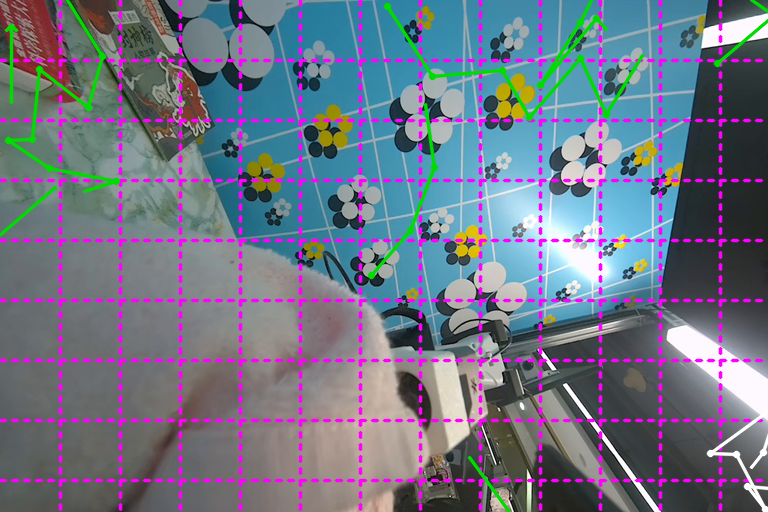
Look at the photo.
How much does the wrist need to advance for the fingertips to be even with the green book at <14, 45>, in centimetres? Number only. 26.1
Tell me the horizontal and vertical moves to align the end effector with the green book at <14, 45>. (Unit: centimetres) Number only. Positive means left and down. [+29.7, -12.5]
